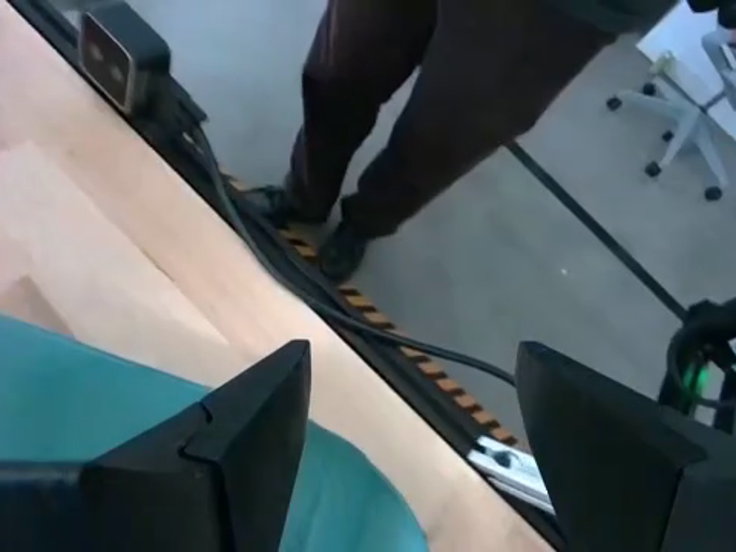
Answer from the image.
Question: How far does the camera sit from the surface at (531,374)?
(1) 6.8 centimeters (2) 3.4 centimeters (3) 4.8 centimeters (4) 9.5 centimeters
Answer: 4

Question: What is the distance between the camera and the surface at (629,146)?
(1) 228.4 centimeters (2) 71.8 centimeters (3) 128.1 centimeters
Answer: 1

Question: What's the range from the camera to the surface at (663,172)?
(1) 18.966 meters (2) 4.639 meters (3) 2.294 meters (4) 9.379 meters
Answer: 3

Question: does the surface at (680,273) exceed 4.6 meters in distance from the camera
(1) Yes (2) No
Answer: 2

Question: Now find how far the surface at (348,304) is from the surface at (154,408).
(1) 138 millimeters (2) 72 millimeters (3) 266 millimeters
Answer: 1

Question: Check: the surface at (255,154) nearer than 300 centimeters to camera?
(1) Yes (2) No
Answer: 1

